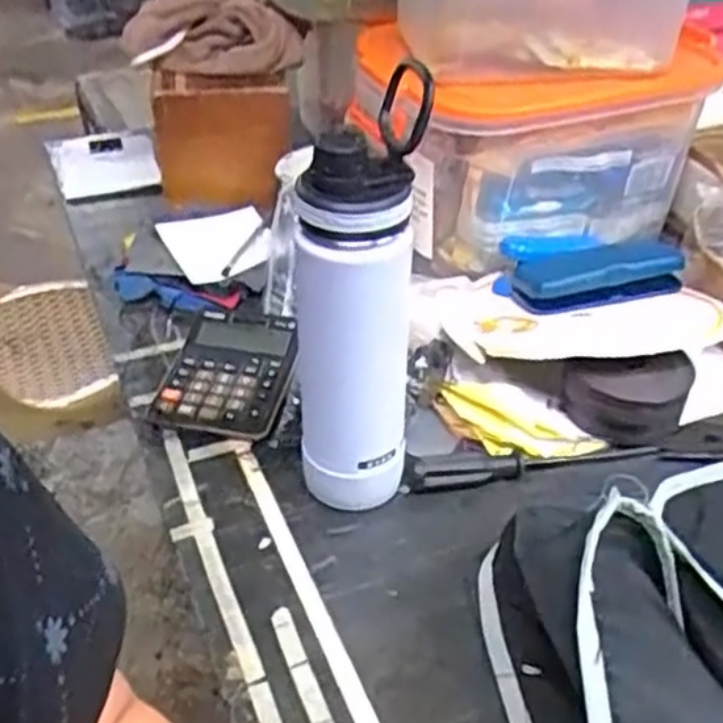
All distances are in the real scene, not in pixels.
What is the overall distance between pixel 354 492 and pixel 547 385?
0.19 metres

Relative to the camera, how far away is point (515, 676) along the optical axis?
0.52m

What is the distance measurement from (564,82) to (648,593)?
50.8 cm

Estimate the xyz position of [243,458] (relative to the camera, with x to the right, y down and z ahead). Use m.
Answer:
(-0.093, 0.076, 0.687)

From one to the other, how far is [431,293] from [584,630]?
399 millimetres

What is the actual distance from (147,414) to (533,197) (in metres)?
0.43

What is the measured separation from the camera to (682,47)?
3.057 feet

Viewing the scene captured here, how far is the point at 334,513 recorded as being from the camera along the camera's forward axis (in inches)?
25.37

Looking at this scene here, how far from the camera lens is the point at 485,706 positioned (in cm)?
51.6

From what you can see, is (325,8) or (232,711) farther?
(325,8)

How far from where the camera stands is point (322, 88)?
3.846 ft

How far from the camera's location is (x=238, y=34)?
3.141ft

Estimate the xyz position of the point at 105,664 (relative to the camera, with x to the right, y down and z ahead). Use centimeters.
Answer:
(-11.0, 13.1, 37.1)

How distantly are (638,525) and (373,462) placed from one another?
19.1cm

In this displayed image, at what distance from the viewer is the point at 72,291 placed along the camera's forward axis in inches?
59.68

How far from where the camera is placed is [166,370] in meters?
0.78

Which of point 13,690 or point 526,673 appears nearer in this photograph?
point 13,690

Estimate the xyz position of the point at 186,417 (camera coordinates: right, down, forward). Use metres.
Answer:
(-0.144, 0.046, 0.713)

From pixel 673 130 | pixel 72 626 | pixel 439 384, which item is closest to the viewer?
pixel 72 626

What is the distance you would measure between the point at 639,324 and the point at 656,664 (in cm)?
41.3

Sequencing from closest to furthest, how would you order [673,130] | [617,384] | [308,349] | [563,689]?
[563,689] < [308,349] < [617,384] < [673,130]

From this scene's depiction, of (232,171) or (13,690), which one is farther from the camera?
(232,171)

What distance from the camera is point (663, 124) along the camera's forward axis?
884mm
